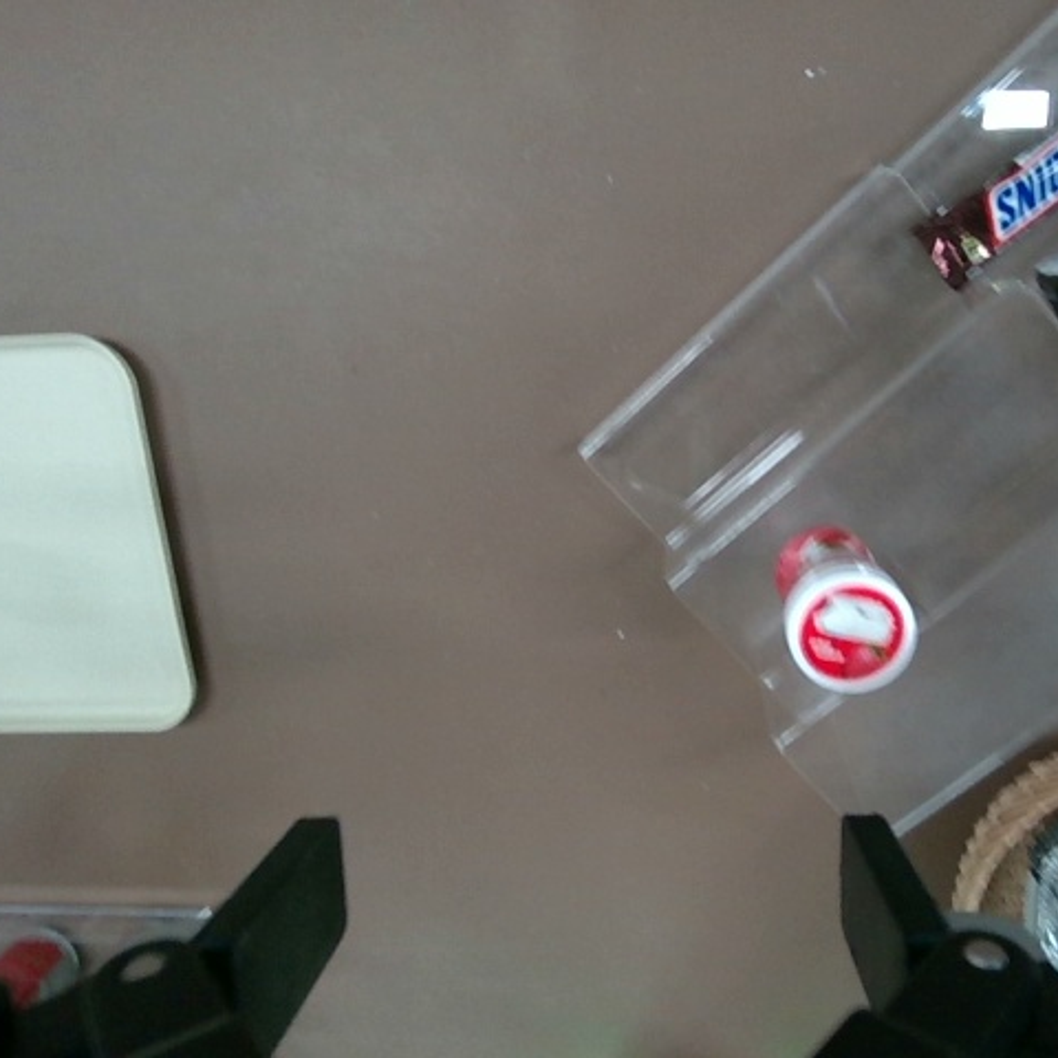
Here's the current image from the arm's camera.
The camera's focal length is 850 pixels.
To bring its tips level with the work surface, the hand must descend 0.381 meters.
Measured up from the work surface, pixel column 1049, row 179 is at 0.050 meters.
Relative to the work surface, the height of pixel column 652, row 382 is 0.000 meters.
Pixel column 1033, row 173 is 0.050 meters above the work surface.
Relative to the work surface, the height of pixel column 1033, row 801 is 0.041 meters.
